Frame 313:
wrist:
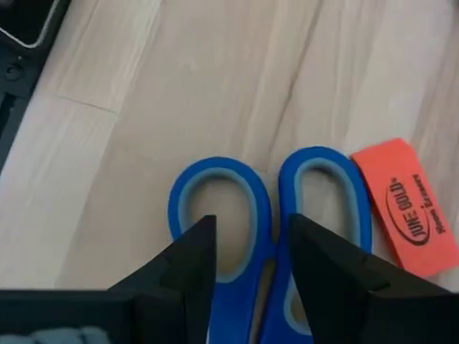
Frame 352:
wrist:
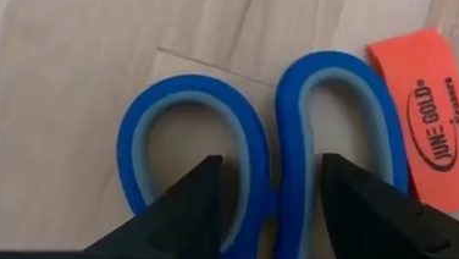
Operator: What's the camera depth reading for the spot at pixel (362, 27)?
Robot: Approximately 109mm
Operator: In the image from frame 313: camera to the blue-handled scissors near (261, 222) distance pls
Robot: Approximately 114mm
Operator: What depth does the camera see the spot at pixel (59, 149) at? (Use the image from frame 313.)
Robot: Approximately 137mm
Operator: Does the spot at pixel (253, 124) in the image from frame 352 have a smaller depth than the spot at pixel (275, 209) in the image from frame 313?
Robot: Yes
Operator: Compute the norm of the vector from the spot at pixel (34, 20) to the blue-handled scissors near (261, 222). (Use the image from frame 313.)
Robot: Approximately 127mm
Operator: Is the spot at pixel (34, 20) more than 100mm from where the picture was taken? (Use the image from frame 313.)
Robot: Yes
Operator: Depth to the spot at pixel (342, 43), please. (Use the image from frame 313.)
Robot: Approximately 130mm
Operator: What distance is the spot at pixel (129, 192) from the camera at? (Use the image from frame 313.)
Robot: Approximately 131mm
